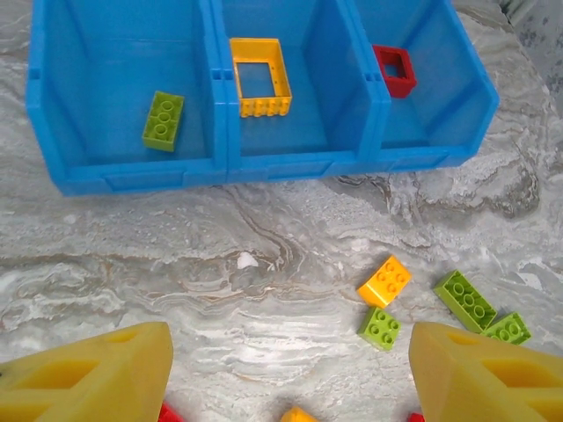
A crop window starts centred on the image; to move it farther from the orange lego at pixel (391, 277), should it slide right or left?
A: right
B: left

B

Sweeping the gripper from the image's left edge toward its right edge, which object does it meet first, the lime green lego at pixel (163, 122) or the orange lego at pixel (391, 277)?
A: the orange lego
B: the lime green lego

B

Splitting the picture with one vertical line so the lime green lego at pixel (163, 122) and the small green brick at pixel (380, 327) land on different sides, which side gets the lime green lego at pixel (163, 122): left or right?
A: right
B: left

B

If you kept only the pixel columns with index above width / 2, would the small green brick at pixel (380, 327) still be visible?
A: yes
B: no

A

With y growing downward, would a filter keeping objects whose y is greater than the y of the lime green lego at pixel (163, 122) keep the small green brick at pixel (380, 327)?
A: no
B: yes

B

